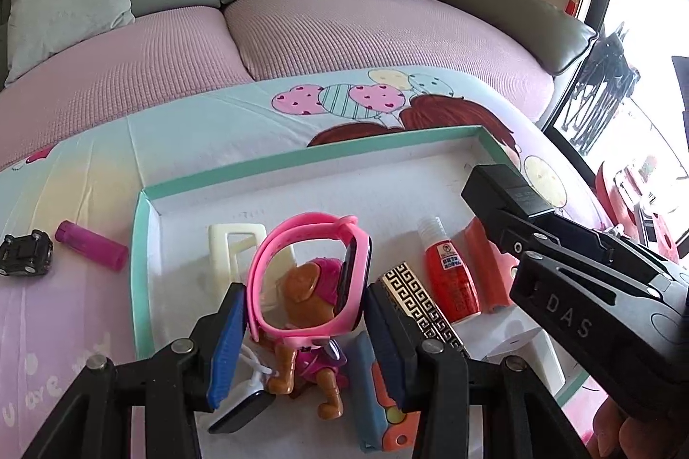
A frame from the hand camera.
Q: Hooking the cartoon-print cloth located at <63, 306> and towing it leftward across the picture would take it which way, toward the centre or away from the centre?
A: Away from the centre
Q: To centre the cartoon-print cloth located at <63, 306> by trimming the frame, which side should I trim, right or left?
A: Right
